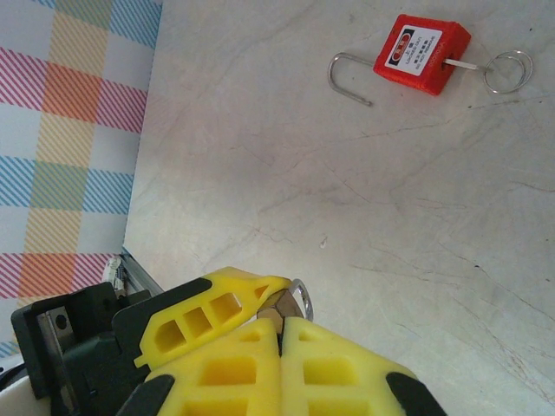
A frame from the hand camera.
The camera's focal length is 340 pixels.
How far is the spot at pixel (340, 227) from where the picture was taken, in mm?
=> 272
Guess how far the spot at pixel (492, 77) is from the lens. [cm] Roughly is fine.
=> 20
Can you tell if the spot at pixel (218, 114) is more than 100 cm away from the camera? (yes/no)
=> No
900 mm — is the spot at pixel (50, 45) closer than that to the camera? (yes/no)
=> Yes
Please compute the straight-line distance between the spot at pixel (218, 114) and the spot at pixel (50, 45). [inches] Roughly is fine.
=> 15
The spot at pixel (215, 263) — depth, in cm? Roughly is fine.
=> 41
